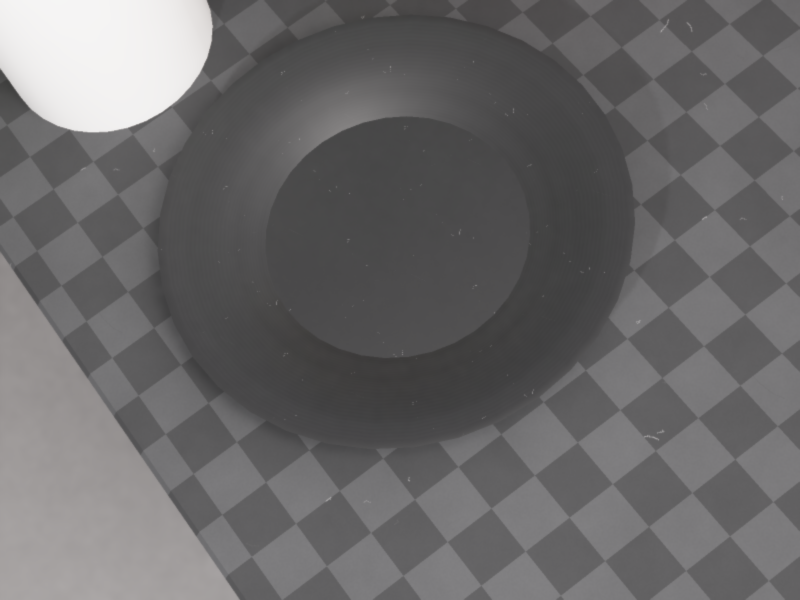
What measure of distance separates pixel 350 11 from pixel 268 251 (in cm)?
11.6

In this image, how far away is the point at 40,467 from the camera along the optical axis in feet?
4.647

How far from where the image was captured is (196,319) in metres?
0.554

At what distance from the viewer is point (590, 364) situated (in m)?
0.543

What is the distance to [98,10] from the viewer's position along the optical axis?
1.772 feet

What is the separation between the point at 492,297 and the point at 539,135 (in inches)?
2.69

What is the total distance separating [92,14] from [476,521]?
23.4 cm

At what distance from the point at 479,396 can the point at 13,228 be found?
20.9cm

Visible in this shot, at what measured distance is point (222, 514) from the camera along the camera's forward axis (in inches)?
21.20

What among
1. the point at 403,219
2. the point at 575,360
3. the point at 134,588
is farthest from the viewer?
the point at 134,588

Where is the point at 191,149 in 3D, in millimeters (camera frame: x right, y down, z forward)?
(-83, -60, 582)

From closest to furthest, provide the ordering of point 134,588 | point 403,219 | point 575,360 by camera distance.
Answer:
point 575,360 → point 403,219 → point 134,588

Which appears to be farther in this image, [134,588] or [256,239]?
[134,588]

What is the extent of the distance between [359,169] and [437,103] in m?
0.041

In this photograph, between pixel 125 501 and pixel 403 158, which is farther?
pixel 125 501

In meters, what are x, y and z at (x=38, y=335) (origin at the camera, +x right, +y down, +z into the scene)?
(-0.364, 0.036, 1.472)

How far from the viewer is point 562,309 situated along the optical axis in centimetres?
53.9

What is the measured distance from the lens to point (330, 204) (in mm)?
578

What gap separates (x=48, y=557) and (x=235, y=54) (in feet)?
2.882

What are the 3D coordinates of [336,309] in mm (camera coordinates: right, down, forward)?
(-24, 4, 560)

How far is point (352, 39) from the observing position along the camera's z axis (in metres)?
0.593

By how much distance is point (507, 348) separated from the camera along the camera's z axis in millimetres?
538
